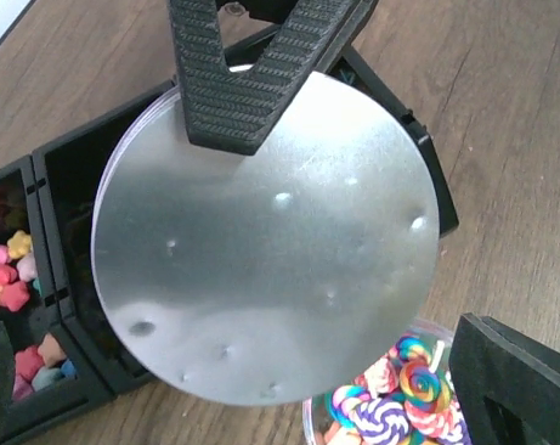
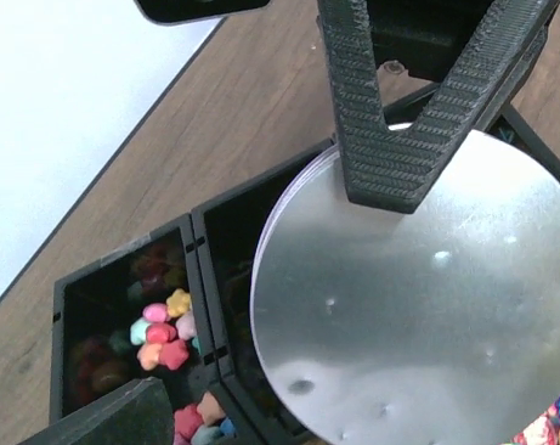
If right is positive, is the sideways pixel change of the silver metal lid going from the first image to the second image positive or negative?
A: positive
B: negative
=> A
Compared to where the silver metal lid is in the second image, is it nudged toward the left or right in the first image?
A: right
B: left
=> B
